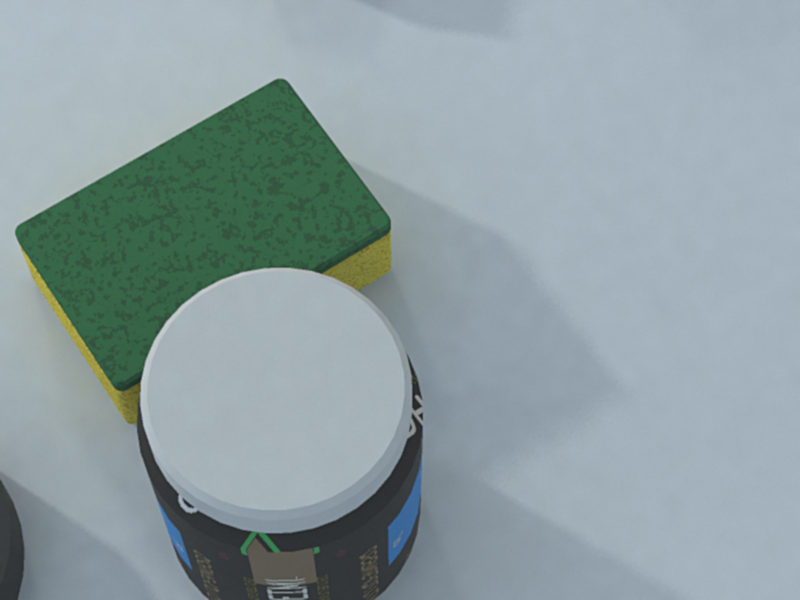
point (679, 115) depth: 67.2 cm
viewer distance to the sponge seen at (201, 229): 61.4 cm
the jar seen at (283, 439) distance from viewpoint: 51.1 cm
